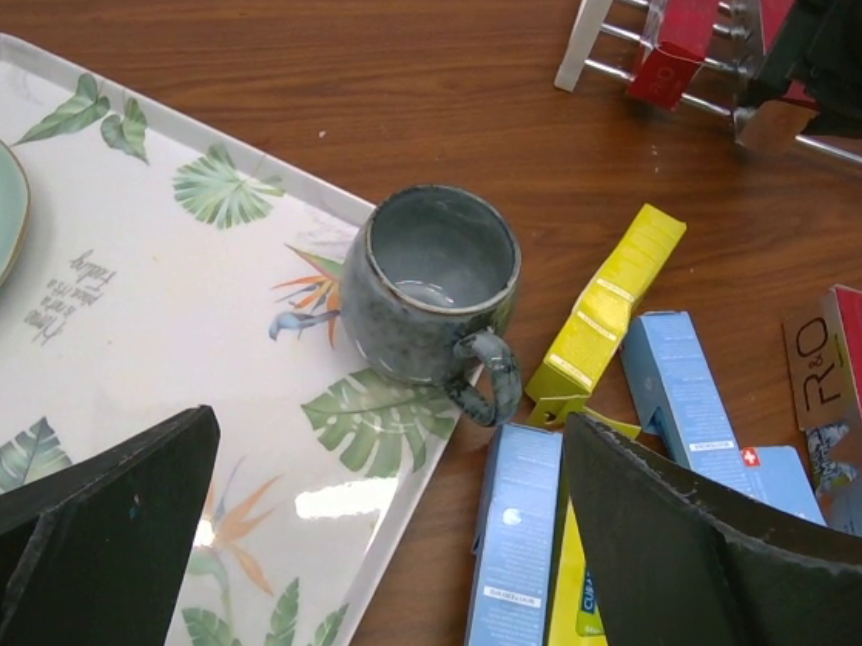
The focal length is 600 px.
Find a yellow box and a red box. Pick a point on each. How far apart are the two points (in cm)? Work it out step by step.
Yellow box: at (582, 352), depth: about 33.8 cm
Red box: at (680, 20), depth: about 45.3 cm
Difference in the image plane: about 26.9 cm
Depth difference = 45.3 - 33.8 = 11.5 cm
Distance = sqrt(difference in the image plane^2 + depth difference^2) = sqrt(26.9^2 + 11.5^2) = 29.3 cm
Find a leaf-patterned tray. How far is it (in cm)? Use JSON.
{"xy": [173, 285], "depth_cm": 36.2}
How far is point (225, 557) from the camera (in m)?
0.295
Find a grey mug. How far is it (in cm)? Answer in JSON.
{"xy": [434, 259], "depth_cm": 35.9}
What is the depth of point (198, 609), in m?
0.282
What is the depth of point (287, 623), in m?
0.285
